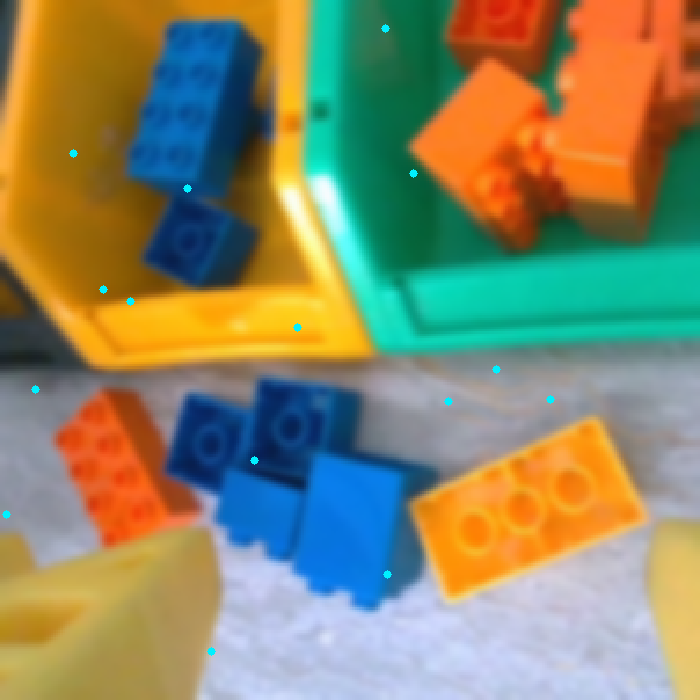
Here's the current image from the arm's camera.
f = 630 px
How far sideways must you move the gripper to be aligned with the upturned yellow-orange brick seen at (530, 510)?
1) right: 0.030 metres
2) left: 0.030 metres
1
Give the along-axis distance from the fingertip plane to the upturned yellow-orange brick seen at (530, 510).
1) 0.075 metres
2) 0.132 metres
1
